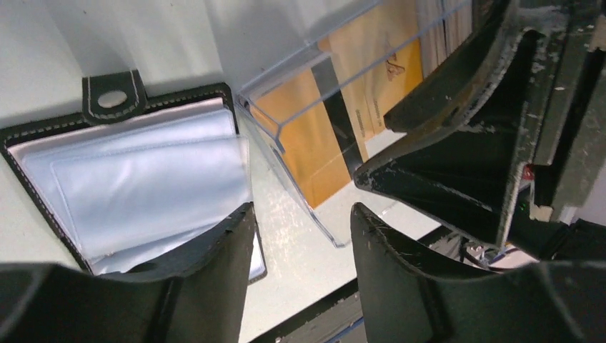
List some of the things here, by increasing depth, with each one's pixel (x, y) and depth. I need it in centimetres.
- black leather wallet: [109, 100], 13.4 cm
- brown cardboard card: [347, 59], 19.8 cm
- clear plastic box: [457, 13], 21.0 cm
- brown cardboard card: [387, 83], 22.1 cm

